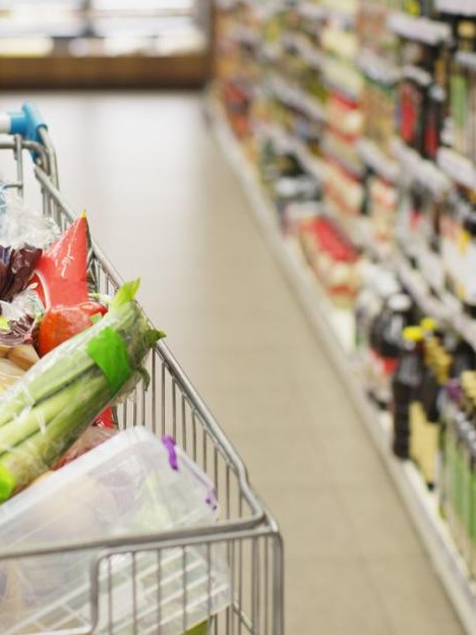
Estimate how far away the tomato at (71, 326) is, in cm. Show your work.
Endpoints: (36, 348), (104, 305)
Physical size ≈ 9.7 cm
Apparent size = √((104 - 36)² + (348 - 305)²) = 80 px
Focal length ≈ 1550 px
Depth = focal length · physical size / apparent size = 1550 · 9.7 / 80 = 187.9 cm
